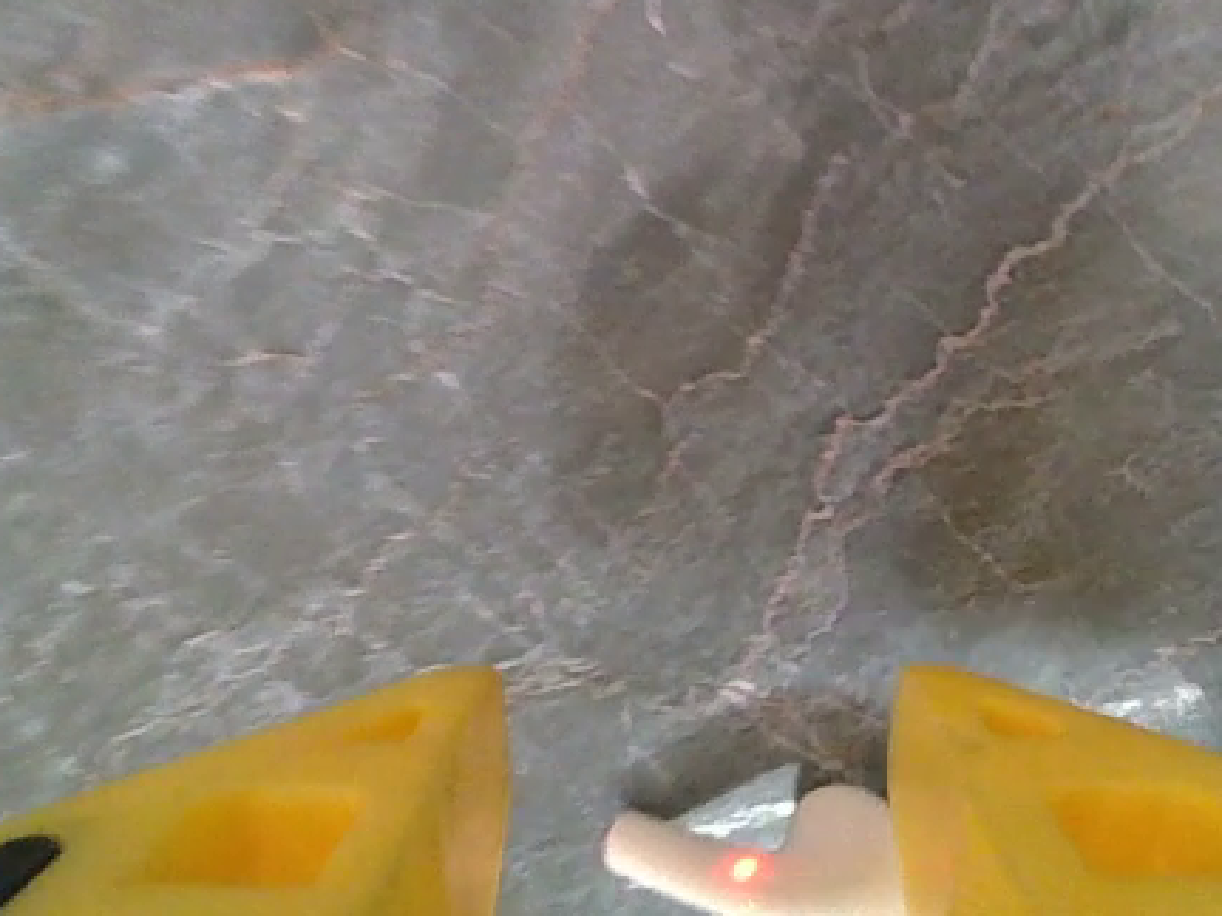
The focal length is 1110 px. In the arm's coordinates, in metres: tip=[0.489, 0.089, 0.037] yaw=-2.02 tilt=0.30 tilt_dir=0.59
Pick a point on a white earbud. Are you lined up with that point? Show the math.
White earbud: pixel (832, 883)
Spot straight below the gripper: (739, 617)
Error right in the picture ≈ 0.011 m
Error up in the picture ≈ -0.021 m
Picture right, in the arm's axes = (cos(yaw), sin(yaw)) = (cos(-2.02), sin(-2.02)) = (-0.434, -0.901)
Picture up, in the arm's axes = (-sin(yaw), cos(yaw)) = (0.901, -0.434)
Move = error right × picture right + error up × picture up = 0.011 × (-0.434, -0.901) + (-0.021) × (0.901, -0.434) = (-0.024, -0.001) m
Target = tip + move = (0.489, 0.089) + (-0.024, -0.001) = (0.465, 0.088) m
Length of the move = √((-0.024)² + (-0.001)²) = 0.024 m
Lined up (within 0.02 m)? 0.024 ≥ 0.02, so no
